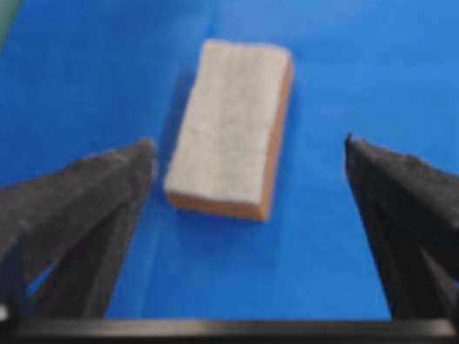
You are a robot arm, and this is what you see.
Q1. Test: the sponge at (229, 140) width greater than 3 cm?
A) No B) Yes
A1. B

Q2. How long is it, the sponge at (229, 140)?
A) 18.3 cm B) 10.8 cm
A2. B

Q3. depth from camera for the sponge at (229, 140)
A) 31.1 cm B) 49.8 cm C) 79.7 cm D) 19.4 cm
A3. A

